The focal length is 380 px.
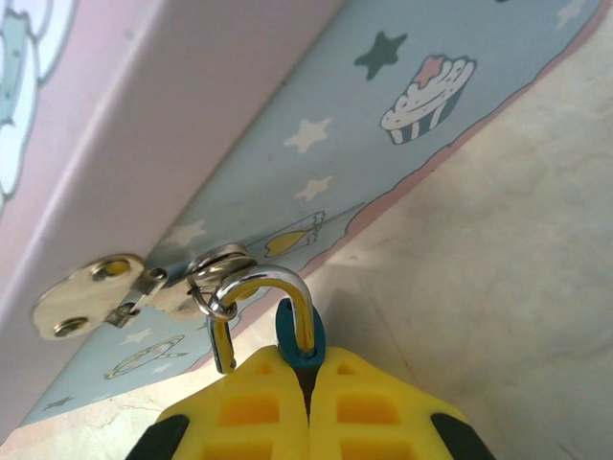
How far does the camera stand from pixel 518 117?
77 mm

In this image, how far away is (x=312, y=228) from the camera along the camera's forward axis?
0.082 meters

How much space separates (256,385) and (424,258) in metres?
0.048

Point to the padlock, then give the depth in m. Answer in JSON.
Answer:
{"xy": [299, 346], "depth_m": 0.085}

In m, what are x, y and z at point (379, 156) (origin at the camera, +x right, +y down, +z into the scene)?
(0.014, -0.014, 0.069)

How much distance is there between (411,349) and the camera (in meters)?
0.091

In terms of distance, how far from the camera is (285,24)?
1.50 inches

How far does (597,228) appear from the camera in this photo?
0.226 feet

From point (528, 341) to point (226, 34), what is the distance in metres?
0.078

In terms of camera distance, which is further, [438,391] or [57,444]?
[57,444]

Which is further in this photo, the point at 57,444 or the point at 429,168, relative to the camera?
the point at 57,444

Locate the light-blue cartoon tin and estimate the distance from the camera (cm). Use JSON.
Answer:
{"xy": [288, 144], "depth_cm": 5.4}

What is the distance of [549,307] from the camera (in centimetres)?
7.4

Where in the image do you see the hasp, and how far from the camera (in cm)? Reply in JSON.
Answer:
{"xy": [215, 264], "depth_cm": 6.7}

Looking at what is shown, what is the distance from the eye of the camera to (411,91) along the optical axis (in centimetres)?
5.7

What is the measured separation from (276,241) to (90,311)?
0.036 m

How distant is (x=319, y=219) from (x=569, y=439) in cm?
6.4

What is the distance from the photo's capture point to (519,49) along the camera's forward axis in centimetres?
6.1

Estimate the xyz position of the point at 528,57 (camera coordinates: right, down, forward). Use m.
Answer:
(0.039, -0.030, 0.065)

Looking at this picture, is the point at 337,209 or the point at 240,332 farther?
the point at 240,332
